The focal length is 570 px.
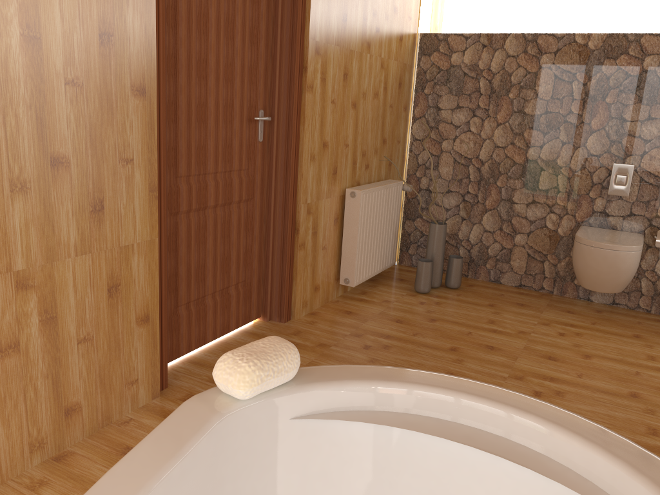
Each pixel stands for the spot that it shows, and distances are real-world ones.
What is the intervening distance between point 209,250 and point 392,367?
5.64 feet

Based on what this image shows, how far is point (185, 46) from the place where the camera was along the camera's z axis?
2322mm

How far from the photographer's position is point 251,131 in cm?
282

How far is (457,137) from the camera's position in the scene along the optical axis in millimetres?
4058

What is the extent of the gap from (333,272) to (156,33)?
1.87m

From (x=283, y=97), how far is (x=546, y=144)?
190 centimetres

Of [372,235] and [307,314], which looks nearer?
[307,314]

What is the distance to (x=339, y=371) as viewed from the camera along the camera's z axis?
1.08 meters

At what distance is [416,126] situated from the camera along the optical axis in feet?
13.7

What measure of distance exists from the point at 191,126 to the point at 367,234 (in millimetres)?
1472

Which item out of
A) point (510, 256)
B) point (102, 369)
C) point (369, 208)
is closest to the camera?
point (102, 369)

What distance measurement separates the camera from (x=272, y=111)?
9.45ft

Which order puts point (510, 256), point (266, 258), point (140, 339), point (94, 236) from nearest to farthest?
point (94, 236) → point (140, 339) → point (266, 258) → point (510, 256)

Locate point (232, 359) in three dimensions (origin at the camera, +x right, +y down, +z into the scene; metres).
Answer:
(-0.16, 0.19, 0.96)

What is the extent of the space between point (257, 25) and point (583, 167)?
2286 mm

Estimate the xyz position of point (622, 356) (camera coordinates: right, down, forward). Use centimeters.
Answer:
(153, 57, 299)

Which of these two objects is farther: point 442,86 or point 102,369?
point 442,86

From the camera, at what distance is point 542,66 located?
12.2ft

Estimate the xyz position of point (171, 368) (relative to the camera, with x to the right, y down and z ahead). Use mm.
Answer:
(-706, 540, 2540)

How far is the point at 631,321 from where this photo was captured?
11.6 feet

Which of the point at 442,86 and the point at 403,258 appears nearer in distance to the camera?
the point at 442,86

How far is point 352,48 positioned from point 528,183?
1.54 m

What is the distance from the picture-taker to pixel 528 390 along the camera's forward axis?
8.38 ft
